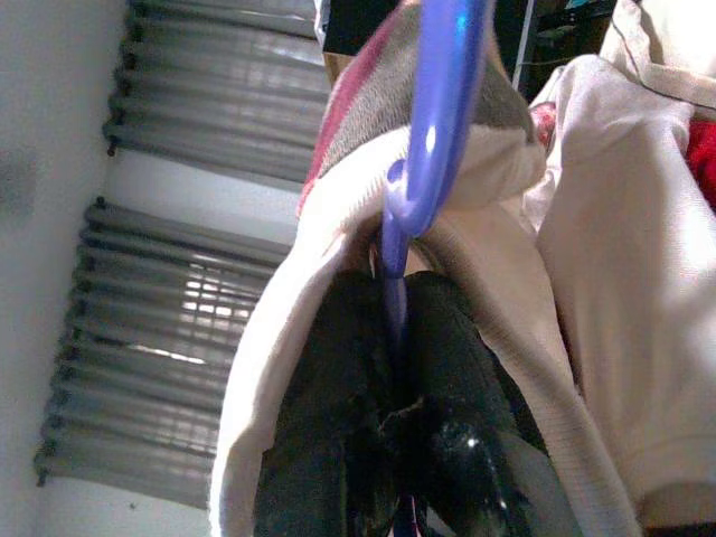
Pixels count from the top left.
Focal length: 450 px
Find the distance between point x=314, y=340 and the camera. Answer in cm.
6.7cm
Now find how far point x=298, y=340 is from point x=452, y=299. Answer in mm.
29mm
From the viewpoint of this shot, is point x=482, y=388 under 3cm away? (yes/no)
no
